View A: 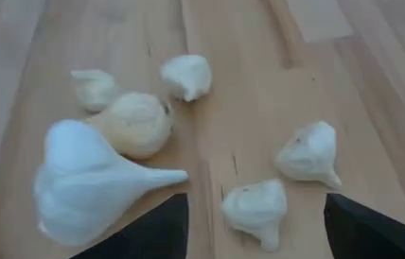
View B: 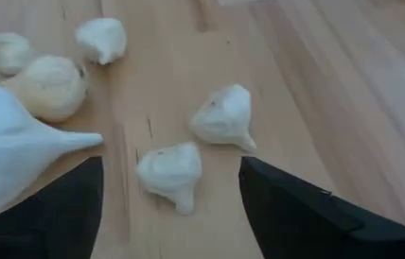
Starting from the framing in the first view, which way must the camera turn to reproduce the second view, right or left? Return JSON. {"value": "right"}
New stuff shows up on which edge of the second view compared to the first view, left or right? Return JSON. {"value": "right"}
